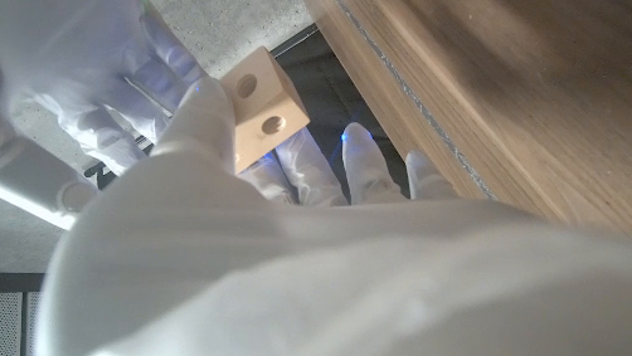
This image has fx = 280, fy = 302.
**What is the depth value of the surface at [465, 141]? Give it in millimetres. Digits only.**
261

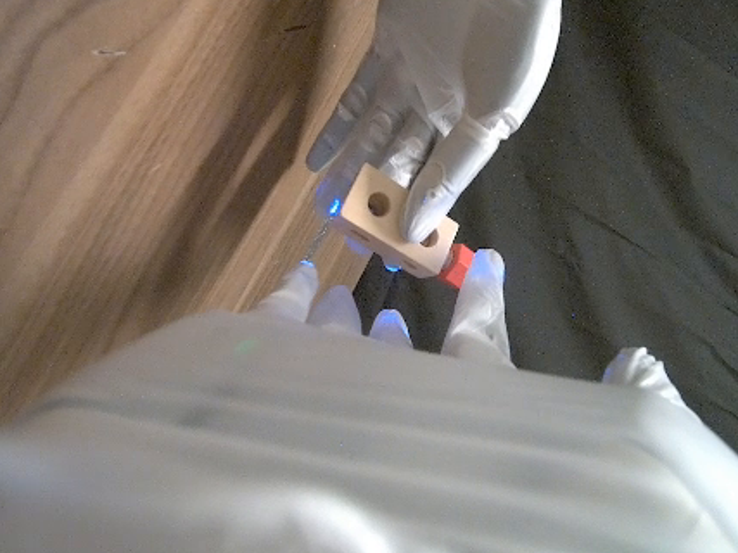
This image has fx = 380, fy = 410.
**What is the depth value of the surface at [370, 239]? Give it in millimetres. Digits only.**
219

